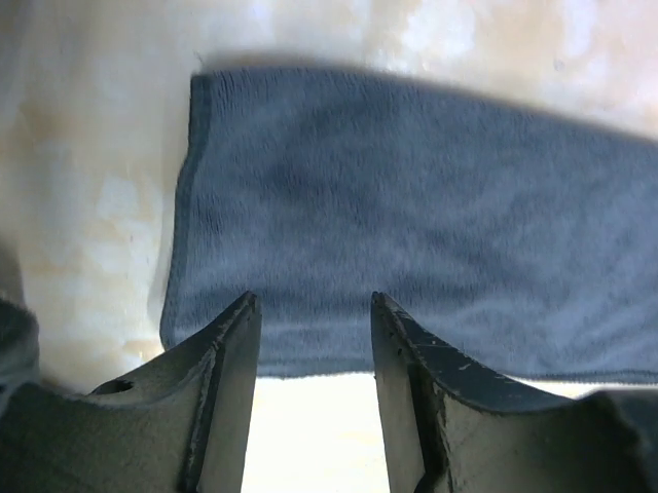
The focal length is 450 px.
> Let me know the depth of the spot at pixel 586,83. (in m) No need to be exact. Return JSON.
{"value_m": 0.18}
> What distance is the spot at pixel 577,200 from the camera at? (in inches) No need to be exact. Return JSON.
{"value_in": 8}
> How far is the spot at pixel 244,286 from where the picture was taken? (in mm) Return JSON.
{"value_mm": 191}
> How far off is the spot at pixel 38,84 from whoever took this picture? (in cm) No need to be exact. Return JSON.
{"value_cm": 13}
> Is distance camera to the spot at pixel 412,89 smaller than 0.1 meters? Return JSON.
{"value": false}
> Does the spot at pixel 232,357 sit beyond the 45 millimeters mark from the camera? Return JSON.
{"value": true}
